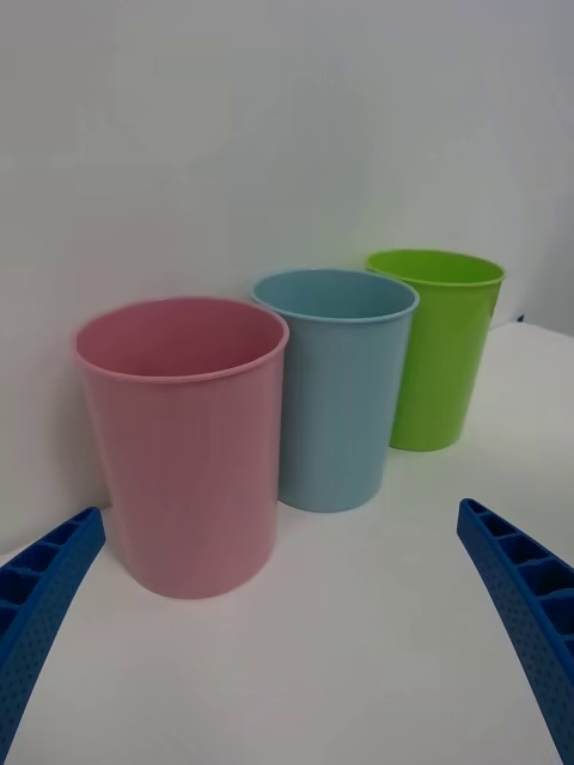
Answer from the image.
Would the pink bin at <185, 421> go between two walls 99 mm apart? Yes or no?
no
What size is the pink bin at <185, 421> along its longest edge? Use millimetres.
263
What's the depth of the pink bin at <185, 421> in this frame? Use millimetres.
318
Estimate the real-world distance between the pink bin at <185, 421> and the lime green bin at <449, 330>. Use millimetres.
333
